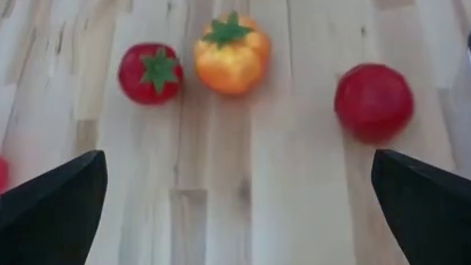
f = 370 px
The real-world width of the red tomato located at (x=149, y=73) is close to 0.065 metres.
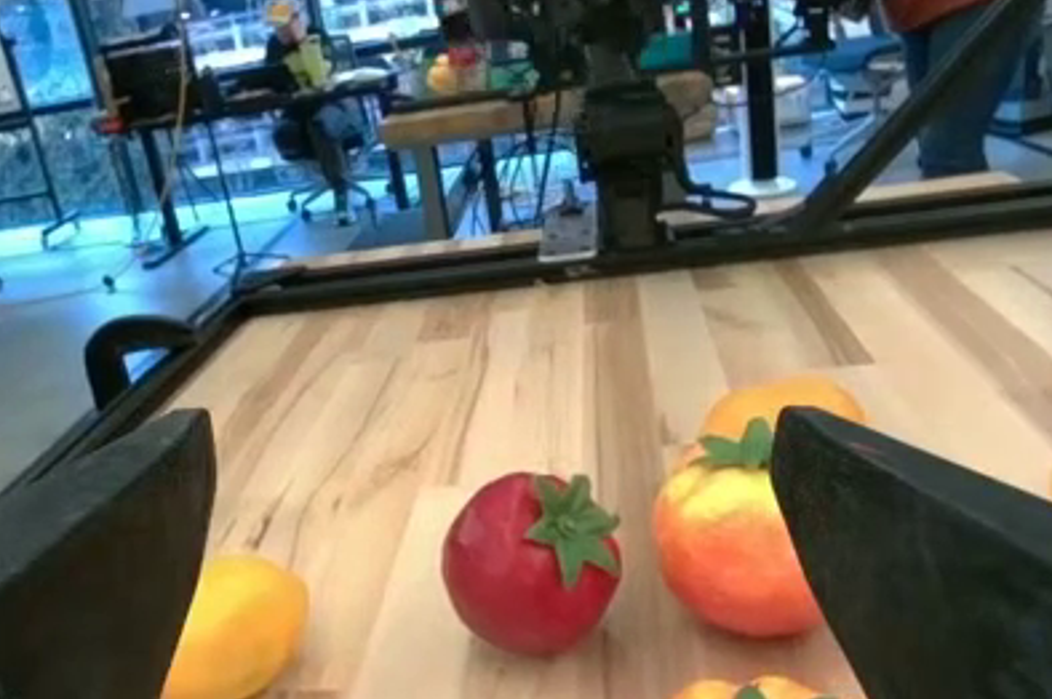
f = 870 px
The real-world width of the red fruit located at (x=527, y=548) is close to 0.066 metres.
